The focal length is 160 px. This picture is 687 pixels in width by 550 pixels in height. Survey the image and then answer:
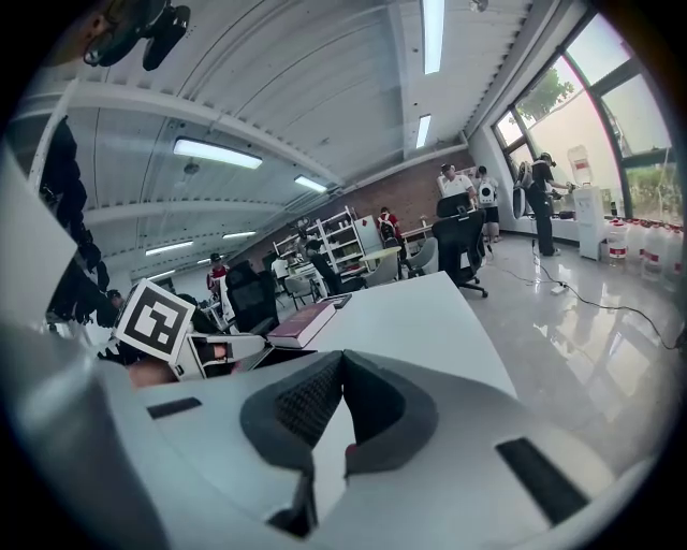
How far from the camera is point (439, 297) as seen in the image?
41.8 cm

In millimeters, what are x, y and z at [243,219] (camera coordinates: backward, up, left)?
(-4014, 1462, 2806)

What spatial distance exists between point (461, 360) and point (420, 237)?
434.4 centimetres

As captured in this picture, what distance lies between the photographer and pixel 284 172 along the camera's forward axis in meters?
2.856

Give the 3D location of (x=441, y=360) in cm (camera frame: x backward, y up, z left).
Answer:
(-22.6, -14.8, -16.4)

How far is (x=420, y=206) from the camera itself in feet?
12.728

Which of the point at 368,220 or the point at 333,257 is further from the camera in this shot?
the point at 333,257

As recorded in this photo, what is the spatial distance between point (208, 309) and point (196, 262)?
1.686 m

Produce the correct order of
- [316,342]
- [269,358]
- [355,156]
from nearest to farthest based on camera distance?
1. [269,358]
2. [316,342]
3. [355,156]

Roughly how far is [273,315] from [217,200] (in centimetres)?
318.2

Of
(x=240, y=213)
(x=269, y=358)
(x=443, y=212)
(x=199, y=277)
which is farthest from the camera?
(x=199, y=277)

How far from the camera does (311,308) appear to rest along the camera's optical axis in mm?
579

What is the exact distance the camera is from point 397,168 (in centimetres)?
365.0

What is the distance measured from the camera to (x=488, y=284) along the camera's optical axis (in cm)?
151.8

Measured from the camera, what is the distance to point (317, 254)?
1.790 meters

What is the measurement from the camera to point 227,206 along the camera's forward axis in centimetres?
286.4

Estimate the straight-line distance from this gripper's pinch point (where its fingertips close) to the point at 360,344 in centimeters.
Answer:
28.4

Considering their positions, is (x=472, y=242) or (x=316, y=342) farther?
(x=472, y=242)

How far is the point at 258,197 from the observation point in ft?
11.097

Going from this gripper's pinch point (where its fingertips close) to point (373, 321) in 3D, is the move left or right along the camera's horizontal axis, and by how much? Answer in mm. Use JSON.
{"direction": "right", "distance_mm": 91}

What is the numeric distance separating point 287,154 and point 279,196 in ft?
6.061

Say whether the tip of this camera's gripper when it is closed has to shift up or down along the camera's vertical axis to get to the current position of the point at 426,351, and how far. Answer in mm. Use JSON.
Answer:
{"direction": "down", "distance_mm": 94}

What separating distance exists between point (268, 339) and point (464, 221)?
1510 mm

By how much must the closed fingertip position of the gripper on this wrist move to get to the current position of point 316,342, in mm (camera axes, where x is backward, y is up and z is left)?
(-324, -145, 69)

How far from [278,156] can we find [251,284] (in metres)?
2.399

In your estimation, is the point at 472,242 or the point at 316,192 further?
the point at 316,192

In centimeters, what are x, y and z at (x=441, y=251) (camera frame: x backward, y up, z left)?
(-134.7, 18.2, -90.5)
